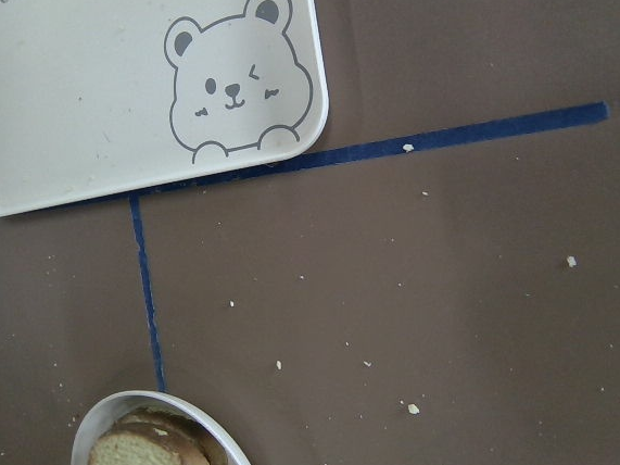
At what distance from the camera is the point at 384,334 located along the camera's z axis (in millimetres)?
314

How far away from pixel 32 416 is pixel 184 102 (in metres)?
0.35

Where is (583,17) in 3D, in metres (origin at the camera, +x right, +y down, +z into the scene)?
(0.135, -0.106, 0.245)

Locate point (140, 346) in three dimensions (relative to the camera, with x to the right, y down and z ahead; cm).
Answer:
(-13.9, 9.3, 41.2)

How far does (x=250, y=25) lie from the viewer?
328 millimetres

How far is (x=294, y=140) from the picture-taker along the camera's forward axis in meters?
0.32

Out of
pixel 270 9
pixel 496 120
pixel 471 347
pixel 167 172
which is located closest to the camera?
pixel 496 120

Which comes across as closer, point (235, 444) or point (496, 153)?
point (496, 153)

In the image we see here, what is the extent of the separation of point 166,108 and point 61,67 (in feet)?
0.39

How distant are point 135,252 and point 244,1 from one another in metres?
0.21

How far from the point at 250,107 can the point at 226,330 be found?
0.530 ft

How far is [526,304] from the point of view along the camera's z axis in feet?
0.90

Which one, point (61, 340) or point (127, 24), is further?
point (61, 340)

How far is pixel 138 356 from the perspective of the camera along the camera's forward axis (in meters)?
0.41

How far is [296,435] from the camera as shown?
0.35 m

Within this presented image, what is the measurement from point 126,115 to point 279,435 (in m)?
0.27

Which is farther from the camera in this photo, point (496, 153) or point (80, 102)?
point (80, 102)

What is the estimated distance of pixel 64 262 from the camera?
0.44 meters

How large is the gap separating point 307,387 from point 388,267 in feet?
0.34

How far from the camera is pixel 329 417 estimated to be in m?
0.34

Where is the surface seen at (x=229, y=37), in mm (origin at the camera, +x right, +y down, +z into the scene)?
(-54, -131, 336)

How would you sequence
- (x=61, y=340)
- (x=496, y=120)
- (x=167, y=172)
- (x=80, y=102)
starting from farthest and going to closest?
(x=61, y=340) > (x=80, y=102) > (x=167, y=172) > (x=496, y=120)

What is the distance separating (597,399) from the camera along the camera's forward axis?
0.26m
